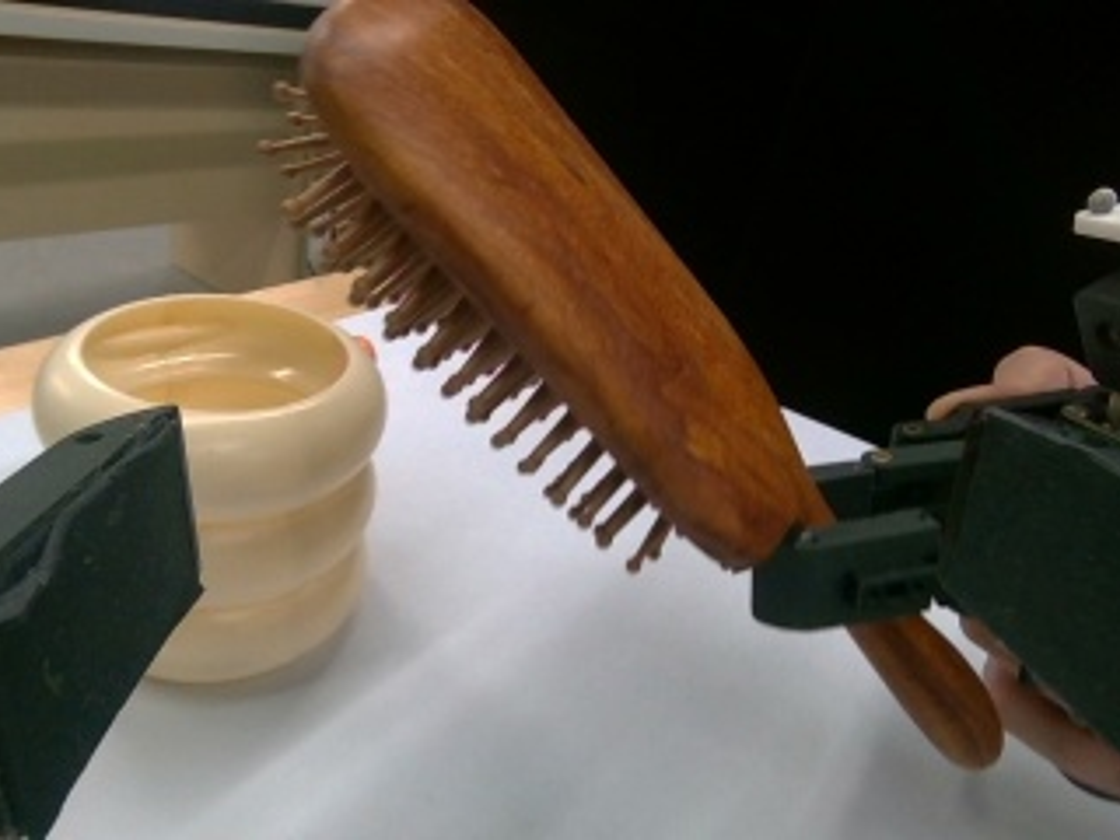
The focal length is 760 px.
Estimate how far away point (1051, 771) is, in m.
0.27
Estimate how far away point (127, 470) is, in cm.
7.6
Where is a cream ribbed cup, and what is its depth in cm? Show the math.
Position in the image: (267, 376)
Edges: (159, 298), (320, 640)
Size in pixels = √((320 − 159)² + (640 − 298)²) = 378 px
Physical size ≈ 12.8 cm
Distance = focal length × physical size ÷ size in pixels = 760 × 12.8 ÷ 378 = 25.7 cm
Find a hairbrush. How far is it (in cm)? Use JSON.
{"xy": [463, 201], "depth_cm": 12.9}
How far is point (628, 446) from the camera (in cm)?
14.1
